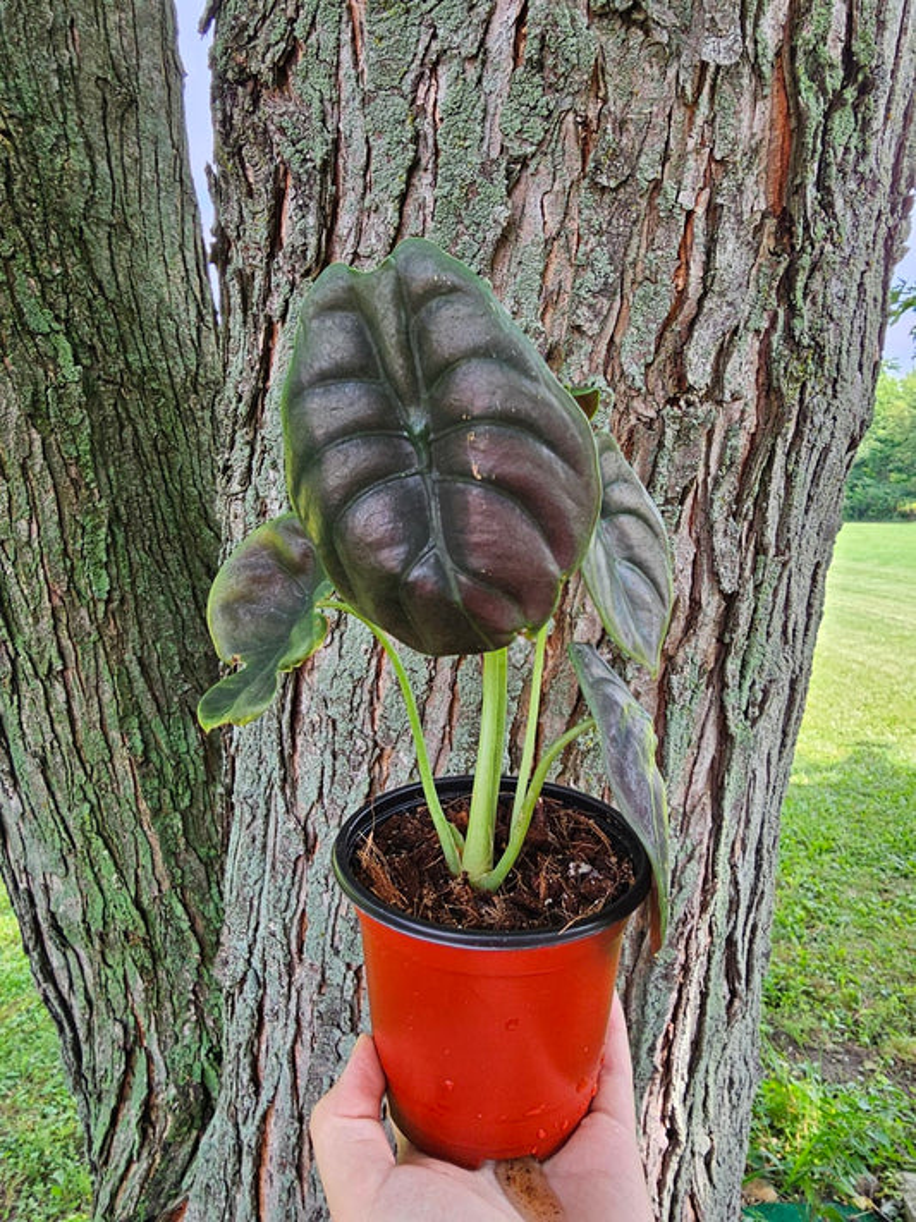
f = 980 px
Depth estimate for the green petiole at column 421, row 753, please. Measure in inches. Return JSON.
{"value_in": 14.0}
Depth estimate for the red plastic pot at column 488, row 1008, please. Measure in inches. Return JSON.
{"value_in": 13.6}
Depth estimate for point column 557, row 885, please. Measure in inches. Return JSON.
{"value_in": 14.8}
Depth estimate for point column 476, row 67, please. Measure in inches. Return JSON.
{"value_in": 16.9}
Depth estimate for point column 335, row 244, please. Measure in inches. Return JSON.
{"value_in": 18.2}
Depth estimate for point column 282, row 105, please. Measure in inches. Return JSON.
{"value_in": 18.0}
